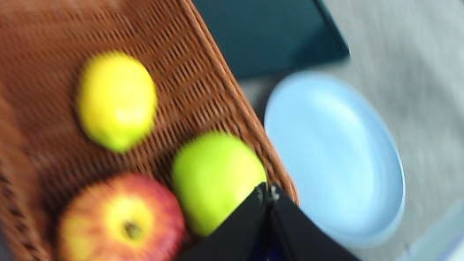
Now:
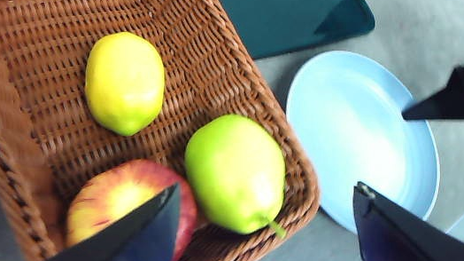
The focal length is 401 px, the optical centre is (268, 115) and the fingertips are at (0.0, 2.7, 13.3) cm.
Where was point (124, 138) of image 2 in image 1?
[112, 153]
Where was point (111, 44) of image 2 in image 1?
[103, 66]
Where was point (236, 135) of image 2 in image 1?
[223, 152]
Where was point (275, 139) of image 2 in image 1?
[258, 156]
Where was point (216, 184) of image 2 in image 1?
[203, 198]
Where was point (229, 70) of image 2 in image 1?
[215, 92]
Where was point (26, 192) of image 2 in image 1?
[20, 201]
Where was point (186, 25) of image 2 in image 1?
[175, 48]
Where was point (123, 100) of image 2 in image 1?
[116, 117]
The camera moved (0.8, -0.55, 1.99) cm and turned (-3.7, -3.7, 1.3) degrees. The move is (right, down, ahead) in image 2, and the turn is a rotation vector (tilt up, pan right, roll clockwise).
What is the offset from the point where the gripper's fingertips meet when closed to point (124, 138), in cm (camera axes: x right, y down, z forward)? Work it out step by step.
Match in image 1: (112, 153)
Lens distortion: small
Corrected for the turn = (112, 153) rotated by (3.7, 3.7, -1.3) degrees = (142, 130)
Shift in x = 142 - 124 = 18 px
Pixels from centre = 142 - 268 = -126 px
Depth = (focal length · move right - pixels from centre · move ahead) / shift = (401 · 0.8 - (-126) · 1.99) / 18 = (320.8 - (-250.74)) / 18 = 571.54 / 18 = 31.8 cm
Right of the camera = (x - centre x) · depth / focal length = (124 - 268) · 31.8 / 401 = -11.4 cm
Down from the camera = (y - centre y) · depth / focal length = (138 - 115) · 31.8 / 401 = 1.8 cm
From the fingertips = (right, down, depth) - fingertips = (-11.4, 1.8, 31.8) - (0.0, 2.7, 13.3) = (-11.4, -0.9, 18.5) cm
Would closing now pinch that exact spot? no
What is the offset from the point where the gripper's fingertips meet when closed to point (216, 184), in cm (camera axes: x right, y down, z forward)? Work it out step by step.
Match in image 1: (203, 198)
Lens distortion: small
Corrected for the turn = (203, 198) rotated by (3.7, 3.7, -1.3) degrees = (231, 172)
Shift in x = 231 - 216 = 15 px
Pixels from centre = 231 - 268 = -37 px
Depth = (focal length · move right - pixels from centre · move ahead) / shift = (401 · 0.8 - (-37) · 1.99) / 15 = (320.8 - (-73.63)) / 15 = 394.43 / 15 = 26.3 cm
Right of the camera = (x - centre x) · depth / focal length = (216 - 268) · 26.3 / 401 = -3.4 cm
Down from the camera = (y - centre y) · depth / focal length = (184 - 115) · 26.3 / 401 = 4.5 cm
From the fingertips = (right, down, depth) - fingertips = (-3.4, 4.5, 26.3) - (0.0, 2.7, 13.3) = (-3.4, 1.8, 13.0) cm
Would closing now pinch that exact spot? no
